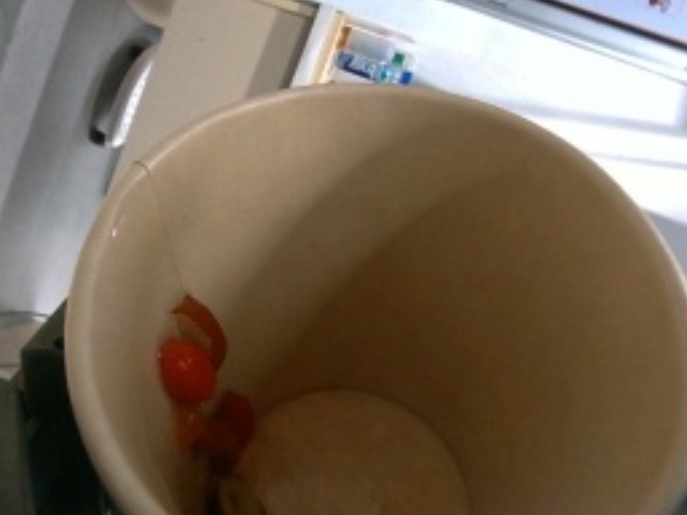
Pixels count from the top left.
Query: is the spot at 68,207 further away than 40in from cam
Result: yes
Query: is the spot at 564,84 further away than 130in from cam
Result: no
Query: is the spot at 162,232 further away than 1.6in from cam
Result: yes
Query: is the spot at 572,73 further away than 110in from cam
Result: no
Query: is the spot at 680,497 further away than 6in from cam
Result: no
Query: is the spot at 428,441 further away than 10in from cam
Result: no
